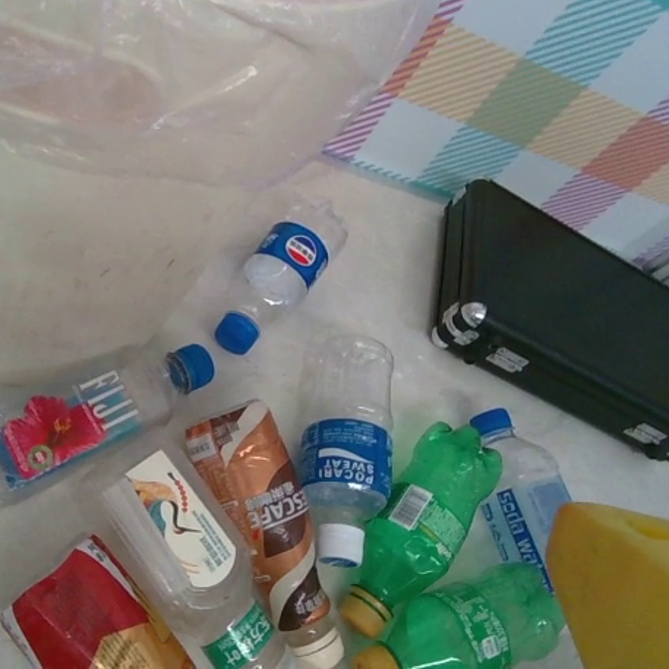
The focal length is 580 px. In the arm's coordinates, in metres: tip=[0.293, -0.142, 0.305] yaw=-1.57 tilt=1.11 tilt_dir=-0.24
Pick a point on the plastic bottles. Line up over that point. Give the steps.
Plastic bottles: at (344, 450)
Spot straight below the gripper: (48, 650)
Error right in the picture ≈ 0.165 m
Error up in the picture ≈ 0.120 m
Picture right, in the arm's axes = (cos(yaw), sin(yaw)) = (cos(-1.57), sin(-1.57)) = (0.001, -1.000)
Picture up, in the arm's axes = (-sin(yaw), cos(yaw)) = (1.000, 0.001)
Move = error right × picture right + error up × picture up = 0.165 × (0.001, -1.000) + 0.120 × (1.000, 0.001) = (0.120, -0.165) m
Goal = tip + move = (0.293, -0.142) + (0.120, -0.165) = (0.413, -0.307) m
Distance to move = √(0.120² + (-0.165)²) = 0.204 m
Lined up to begin with (within 0.02 m)? 0.204 ≥ 0.02, so no
